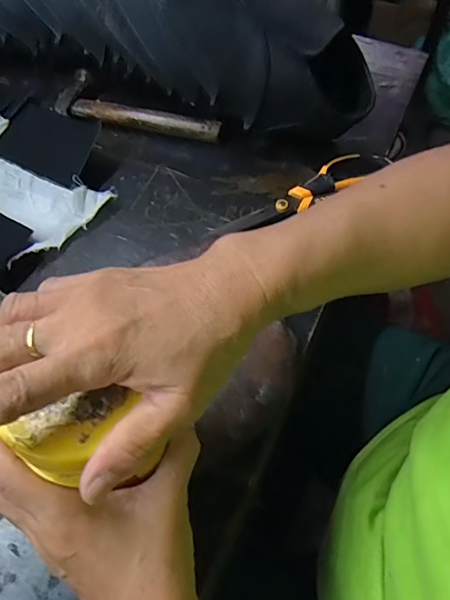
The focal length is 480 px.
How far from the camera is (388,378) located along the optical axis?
1.495 feet

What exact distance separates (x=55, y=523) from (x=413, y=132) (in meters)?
1.647

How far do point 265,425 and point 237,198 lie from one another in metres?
0.229

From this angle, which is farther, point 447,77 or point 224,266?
point 447,77

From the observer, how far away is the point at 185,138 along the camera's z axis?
1.676ft

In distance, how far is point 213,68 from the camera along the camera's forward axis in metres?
0.437

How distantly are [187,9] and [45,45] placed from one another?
0.209 m

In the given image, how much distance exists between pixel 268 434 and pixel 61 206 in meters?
0.291

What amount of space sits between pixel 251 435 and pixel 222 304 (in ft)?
0.454

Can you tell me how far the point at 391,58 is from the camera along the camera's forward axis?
22.67 inches

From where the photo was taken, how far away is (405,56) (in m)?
0.575

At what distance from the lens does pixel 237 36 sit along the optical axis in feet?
1.406

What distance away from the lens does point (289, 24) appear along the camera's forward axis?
439 mm

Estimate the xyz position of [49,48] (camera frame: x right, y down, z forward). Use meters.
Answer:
(-0.199, -0.286, 0.543)

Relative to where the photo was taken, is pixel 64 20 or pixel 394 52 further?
pixel 394 52

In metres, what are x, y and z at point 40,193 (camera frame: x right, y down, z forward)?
(-0.180, -0.104, 0.467)

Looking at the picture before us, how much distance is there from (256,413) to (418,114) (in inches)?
58.57

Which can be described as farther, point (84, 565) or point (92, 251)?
point (92, 251)

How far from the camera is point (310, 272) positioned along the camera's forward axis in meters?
0.254

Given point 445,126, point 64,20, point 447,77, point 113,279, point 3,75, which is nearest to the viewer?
point 113,279

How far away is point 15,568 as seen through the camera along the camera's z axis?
0.307 meters

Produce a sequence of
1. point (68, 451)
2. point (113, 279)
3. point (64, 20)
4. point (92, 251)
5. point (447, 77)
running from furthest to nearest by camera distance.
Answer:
point (447, 77), point (64, 20), point (92, 251), point (113, 279), point (68, 451)

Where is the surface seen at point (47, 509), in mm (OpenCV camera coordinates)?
(-91, 107, 245)
